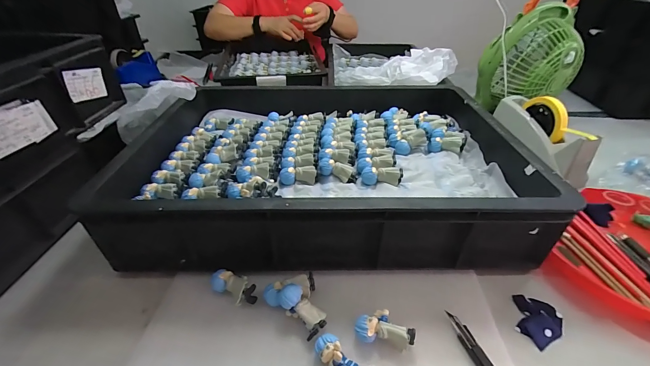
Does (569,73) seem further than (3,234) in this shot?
Yes

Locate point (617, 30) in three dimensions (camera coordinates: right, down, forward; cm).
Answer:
(75.7, -39.4, 75.5)

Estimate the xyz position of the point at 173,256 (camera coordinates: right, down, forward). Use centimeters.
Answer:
(-21.0, 10.2, 40.4)

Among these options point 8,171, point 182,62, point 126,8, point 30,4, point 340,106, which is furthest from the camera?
point 182,62

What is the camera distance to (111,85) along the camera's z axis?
52.8 centimetres

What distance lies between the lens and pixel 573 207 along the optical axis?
32.5 centimetres

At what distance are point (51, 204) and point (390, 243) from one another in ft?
1.613

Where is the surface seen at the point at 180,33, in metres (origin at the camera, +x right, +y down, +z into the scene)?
(-0.752, -0.778, 1.522)

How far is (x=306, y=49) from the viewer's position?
1.123m

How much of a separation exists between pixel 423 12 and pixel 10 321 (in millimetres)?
1356

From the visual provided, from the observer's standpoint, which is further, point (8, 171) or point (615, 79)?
point (615, 79)

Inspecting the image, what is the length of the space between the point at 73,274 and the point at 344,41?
3.591 feet

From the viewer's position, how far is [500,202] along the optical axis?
0.337 m

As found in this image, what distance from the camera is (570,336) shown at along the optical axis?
33.4 cm

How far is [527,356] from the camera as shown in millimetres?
319

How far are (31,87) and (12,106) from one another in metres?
0.033

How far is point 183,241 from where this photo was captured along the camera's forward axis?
38.8 centimetres

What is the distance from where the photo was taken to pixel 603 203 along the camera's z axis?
1.525 feet

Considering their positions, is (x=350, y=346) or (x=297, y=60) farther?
(x=297, y=60)

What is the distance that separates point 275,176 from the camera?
464 millimetres

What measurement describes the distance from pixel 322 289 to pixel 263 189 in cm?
15.8

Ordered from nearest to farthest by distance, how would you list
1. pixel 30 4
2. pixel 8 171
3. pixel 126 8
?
1. pixel 8 171
2. pixel 30 4
3. pixel 126 8

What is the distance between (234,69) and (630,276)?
1.039 m
